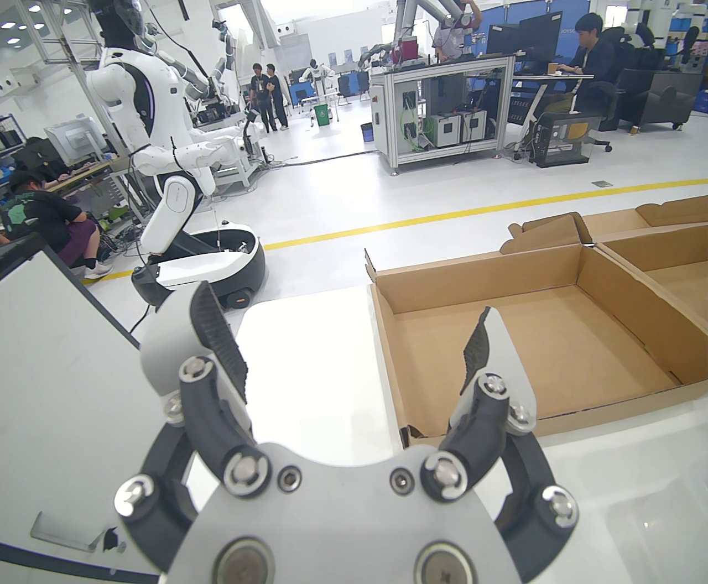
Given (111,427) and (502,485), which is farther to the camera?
(111,427)

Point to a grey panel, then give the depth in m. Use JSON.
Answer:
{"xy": [60, 342], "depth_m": 0.394}

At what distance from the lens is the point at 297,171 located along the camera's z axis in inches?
141.34

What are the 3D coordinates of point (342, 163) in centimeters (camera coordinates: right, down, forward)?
(-4.3, -174.4, 347.6)

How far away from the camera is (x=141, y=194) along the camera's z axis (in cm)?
301.2

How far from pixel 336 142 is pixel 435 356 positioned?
479.7 centimetres

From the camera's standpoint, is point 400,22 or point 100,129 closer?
point 400,22

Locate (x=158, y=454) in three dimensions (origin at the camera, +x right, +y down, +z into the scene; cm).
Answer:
(-5.3, 4.5, 7.2)

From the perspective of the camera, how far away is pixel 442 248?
5.775 ft

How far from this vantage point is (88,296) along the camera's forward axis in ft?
1.482

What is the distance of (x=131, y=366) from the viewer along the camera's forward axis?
0.515m

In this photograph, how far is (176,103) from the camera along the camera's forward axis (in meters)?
1.113

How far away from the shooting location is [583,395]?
0.886 ft

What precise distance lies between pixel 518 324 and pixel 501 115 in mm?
3248

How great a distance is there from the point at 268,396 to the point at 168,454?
0.970ft

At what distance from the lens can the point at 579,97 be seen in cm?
242.3

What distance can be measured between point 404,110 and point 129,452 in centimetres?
323.8

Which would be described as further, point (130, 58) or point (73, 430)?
point (130, 58)
